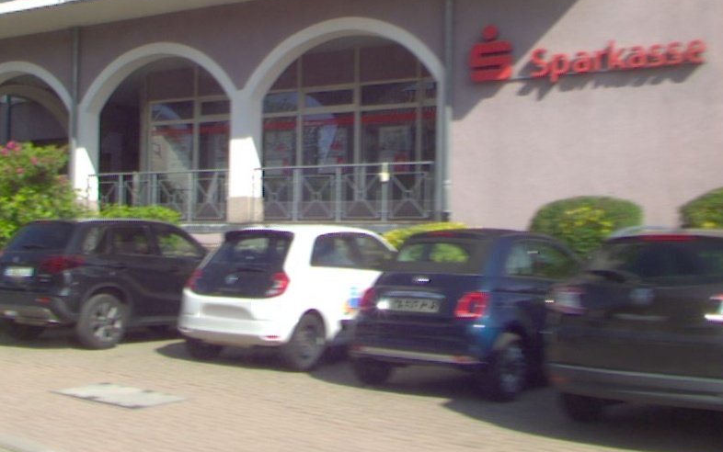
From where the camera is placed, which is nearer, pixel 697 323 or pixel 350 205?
pixel 697 323

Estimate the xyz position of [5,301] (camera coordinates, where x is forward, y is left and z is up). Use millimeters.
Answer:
(10859, 4402, -902)

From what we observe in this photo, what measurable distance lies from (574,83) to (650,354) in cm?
806

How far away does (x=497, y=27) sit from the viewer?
1397 cm

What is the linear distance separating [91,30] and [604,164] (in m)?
10.4

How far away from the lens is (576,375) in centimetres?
622

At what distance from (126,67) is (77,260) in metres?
7.71

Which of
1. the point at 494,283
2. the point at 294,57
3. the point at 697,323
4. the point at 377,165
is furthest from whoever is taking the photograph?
the point at 294,57

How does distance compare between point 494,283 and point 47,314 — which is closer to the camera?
point 494,283

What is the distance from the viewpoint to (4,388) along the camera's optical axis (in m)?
8.34

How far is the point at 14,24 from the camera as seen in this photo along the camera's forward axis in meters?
17.7

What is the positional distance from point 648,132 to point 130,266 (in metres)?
7.36

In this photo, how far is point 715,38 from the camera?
12.6m

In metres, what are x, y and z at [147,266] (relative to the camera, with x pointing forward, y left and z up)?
(11.55, 2.79, -0.51)

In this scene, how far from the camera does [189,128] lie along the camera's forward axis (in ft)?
63.6

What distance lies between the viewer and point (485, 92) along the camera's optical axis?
1405cm

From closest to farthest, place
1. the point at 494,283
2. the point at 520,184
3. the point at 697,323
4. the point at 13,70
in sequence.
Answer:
1. the point at 697,323
2. the point at 494,283
3. the point at 520,184
4. the point at 13,70

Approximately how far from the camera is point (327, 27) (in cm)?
1534

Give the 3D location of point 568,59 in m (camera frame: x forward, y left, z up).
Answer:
(13.42, -3.00, 2.34)

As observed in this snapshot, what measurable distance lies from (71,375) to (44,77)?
10805 mm

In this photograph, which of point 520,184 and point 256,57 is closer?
point 520,184

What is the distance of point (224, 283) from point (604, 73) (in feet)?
21.7

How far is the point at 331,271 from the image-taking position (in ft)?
33.0
